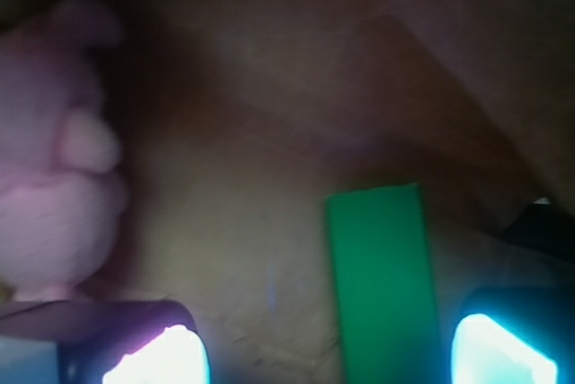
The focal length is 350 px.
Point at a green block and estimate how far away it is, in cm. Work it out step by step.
Position in the image: (381, 291)
Edge pixels: (336, 298), (433, 286)
Size in the image = sqrt((433 - 336)^2 + (298 - 286)^2) = 98 px
Physical size: about 2.8 cm
Distance = focal length * physical size / size in the image = 350 * 2.8 / 98 = 10.0 cm
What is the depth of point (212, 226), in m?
0.114
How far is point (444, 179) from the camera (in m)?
0.121
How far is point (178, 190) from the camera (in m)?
0.114
